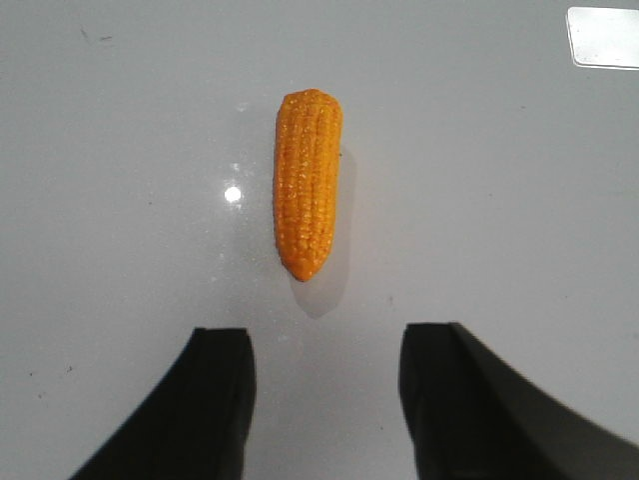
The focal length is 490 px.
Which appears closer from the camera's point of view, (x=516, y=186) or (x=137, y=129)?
(x=516, y=186)

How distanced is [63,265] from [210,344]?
0.28 m

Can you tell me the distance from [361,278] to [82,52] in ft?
1.01

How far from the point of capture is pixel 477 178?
0.35m

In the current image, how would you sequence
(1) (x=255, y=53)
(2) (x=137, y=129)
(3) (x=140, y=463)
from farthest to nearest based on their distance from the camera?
(1) (x=255, y=53) → (2) (x=137, y=129) → (3) (x=140, y=463)

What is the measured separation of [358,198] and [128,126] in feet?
0.62

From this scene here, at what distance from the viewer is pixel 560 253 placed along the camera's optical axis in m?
0.33

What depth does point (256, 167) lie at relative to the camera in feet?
1.19

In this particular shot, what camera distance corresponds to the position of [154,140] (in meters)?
0.38

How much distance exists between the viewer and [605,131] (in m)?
0.37

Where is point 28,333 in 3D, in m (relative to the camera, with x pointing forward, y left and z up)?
(0.310, 0.180, -0.066)

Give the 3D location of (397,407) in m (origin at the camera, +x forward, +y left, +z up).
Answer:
(0.285, -0.047, -0.103)

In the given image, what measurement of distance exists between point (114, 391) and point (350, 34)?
1.076 ft

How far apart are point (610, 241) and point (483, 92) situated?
145 millimetres

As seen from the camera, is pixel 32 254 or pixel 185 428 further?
pixel 32 254

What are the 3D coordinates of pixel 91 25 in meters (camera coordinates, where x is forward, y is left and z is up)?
(0.435, 0.197, 0.178)

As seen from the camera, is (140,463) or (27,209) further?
(27,209)

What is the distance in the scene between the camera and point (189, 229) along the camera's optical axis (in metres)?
0.34

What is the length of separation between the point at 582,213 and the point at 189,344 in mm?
321

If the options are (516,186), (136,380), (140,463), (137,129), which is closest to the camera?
(140,463)

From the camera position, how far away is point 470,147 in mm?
367

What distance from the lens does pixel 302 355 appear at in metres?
0.30

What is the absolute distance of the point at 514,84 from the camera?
393mm
